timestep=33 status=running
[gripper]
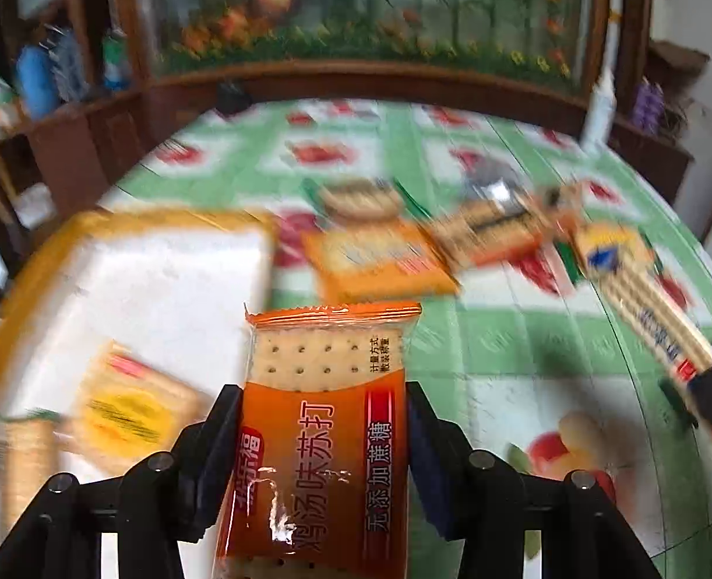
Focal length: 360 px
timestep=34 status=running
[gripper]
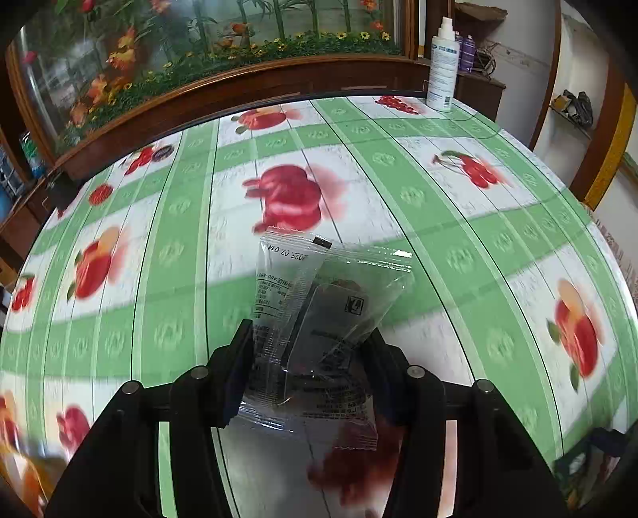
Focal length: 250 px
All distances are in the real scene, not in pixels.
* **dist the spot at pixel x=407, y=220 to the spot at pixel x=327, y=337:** 11.5cm.
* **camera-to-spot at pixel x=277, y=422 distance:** 10.1cm.
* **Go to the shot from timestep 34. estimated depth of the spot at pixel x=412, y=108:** 30.8cm.
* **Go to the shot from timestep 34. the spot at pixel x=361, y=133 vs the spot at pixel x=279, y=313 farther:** The spot at pixel x=361, y=133.
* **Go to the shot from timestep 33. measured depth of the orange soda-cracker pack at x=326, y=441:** 10.1cm.
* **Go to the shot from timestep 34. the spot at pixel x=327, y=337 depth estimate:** 9.8cm.
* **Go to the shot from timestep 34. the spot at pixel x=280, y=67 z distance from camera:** 74.4cm.
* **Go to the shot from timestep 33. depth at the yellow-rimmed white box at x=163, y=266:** 26.2cm.
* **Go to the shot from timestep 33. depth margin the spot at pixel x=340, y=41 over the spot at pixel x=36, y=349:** 89.5cm.
